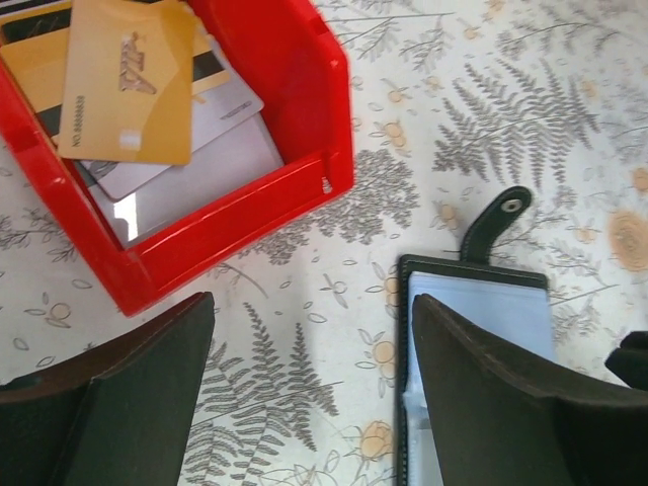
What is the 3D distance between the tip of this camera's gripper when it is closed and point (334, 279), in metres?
0.083

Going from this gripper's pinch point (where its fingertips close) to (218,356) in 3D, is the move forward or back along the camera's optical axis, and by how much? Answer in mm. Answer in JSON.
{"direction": "forward", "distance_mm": 55}

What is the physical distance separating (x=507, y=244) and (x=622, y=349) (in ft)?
0.305

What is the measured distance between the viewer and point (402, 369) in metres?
0.228

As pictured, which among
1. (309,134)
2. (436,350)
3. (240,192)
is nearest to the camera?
(436,350)

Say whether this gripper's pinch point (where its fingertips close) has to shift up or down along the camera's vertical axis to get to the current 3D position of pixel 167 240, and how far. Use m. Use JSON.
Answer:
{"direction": "up", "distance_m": 0.021}

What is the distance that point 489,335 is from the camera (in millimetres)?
105

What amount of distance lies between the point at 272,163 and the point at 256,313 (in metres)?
0.077

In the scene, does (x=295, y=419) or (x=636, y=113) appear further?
(x=636, y=113)

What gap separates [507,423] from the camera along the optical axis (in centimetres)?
7.6

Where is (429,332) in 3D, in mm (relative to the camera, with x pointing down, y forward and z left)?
(26, 127, -31)

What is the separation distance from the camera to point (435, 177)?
0.269 m

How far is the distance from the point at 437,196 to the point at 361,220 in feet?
0.179

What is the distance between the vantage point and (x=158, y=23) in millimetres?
211

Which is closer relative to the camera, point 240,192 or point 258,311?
point 240,192

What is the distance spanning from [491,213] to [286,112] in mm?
125

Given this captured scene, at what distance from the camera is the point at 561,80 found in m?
0.329

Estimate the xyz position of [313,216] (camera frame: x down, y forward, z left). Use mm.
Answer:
(-15, 237, 6)

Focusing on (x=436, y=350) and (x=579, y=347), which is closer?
(x=436, y=350)

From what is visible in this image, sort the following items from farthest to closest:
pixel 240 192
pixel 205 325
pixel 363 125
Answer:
1. pixel 363 125
2. pixel 240 192
3. pixel 205 325

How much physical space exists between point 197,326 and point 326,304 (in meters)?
0.105

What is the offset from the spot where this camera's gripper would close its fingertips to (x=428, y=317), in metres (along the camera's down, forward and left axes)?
(0.002, -0.020, -0.035)

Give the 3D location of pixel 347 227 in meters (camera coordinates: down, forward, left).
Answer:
(-0.009, 0.242, -0.013)

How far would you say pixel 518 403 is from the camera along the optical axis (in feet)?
0.237

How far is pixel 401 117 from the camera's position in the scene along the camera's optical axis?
27.2 centimetres

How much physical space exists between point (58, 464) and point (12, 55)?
0.641 feet

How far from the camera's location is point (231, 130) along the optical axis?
21.3 cm
